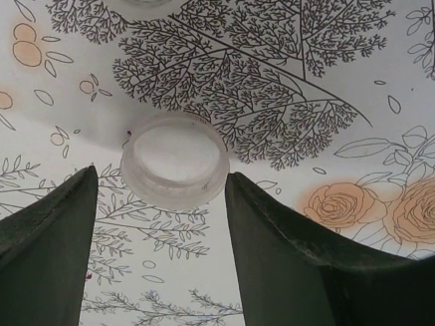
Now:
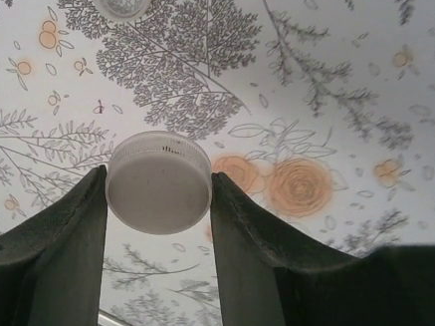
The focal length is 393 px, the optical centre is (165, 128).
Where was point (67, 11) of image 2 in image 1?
[49, 3]
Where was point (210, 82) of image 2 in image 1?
[306, 86]
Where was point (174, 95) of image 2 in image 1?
[247, 112]
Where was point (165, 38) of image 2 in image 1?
[227, 27]
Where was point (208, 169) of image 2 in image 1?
moved
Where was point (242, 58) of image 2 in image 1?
[362, 43]
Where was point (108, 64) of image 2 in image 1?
[134, 79]
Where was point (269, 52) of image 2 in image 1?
[411, 28]
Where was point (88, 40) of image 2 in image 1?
[94, 46]
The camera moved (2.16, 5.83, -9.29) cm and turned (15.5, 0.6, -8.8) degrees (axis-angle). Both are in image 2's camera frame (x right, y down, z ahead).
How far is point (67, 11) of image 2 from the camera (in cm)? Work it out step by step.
Match in image 1: (49, 3)
Lens distortion: small
Without the rotation = (49, 3) rotated by (-15.5, -0.6, 8.8) degrees = (62, 97)
Disparity in y = 97 - 11 = 86 px
Pixels from centre = 97 - 128 = -31 px
Depth = (focal length * move down - pixels from centre * move ahead) / disparity = (393 * 5.83 - (-31) * (-9.29)) / 86 = (2291.19 - 287.99) / 86 = 2003.2 / 86 = 23.3 cm
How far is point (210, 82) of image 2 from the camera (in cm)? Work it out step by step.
Match in image 1: (306, 86)
Lens distortion: small
Without the rotation = (306, 86) rotated by (-15.5, -0.6, 8.8) degrees = (300, 215)
Disparity in y = 215 - 82 = 133 px
Pixels from centre = 215 - 128 = 87 px
Depth = (focal length * move down - pixels from centre * move ahead) / disparity = (393 * 5.83 - 87 * (-9.29)) / 133 = (2291.19 - (-808.23)) / 133 = 3099.42 / 133 = 23.3 cm
